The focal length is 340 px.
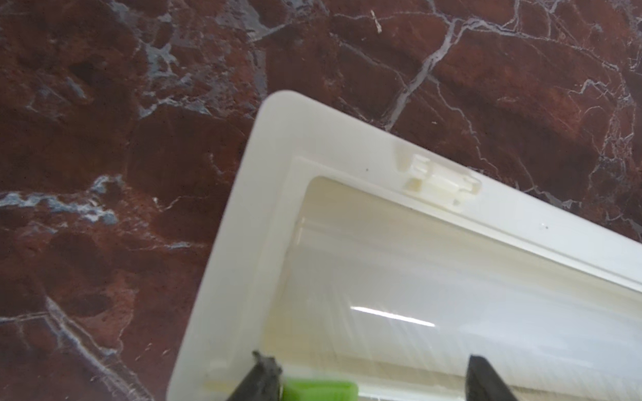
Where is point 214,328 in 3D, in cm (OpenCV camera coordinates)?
(-2.9, 3.4, 10.8)

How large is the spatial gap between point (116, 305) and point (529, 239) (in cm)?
17.5

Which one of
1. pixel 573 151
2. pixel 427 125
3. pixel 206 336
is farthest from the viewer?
pixel 573 151

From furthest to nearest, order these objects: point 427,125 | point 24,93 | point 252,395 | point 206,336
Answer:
point 427,125 > point 24,93 > point 206,336 > point 252,395

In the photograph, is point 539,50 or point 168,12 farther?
point 539,50

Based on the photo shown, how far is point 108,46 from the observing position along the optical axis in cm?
16.3

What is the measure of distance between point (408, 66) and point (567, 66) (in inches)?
5.11

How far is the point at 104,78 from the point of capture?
16.3cm

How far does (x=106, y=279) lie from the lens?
6.56 inches

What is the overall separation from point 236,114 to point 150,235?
0.211 feet

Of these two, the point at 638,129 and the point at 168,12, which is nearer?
the point at 168,12

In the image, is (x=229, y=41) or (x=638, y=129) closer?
(x=229, y=41)

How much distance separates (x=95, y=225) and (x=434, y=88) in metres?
0.182

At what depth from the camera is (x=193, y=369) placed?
0.109 m

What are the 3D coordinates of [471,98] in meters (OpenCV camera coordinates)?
(0.095, -0.060, 0.203)

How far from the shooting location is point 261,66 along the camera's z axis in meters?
0.176

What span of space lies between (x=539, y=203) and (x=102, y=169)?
0.598ft

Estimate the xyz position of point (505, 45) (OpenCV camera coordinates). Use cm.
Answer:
(12.2, -9.6, 20.8)

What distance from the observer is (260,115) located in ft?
0.334

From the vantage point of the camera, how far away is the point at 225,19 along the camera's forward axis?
6.79 inches

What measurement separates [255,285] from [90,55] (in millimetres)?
127

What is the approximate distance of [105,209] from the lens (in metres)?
0.165

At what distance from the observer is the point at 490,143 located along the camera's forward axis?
0.207 metres
